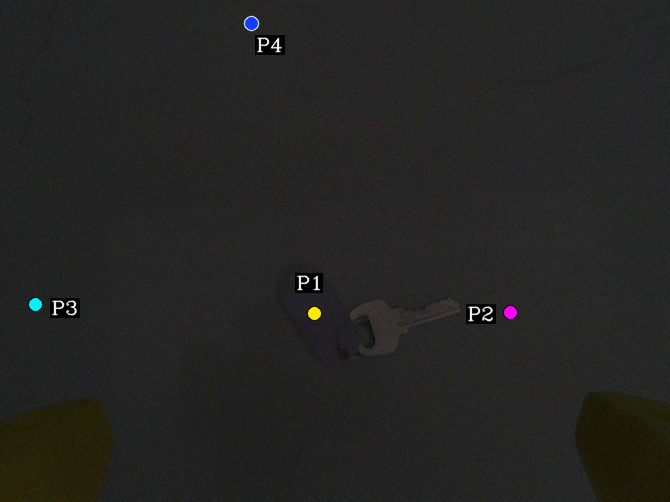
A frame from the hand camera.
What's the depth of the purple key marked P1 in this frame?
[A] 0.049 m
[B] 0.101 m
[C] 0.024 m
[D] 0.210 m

[D]

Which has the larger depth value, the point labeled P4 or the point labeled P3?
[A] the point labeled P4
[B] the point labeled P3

[A]

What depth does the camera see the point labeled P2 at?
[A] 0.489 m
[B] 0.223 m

[B]

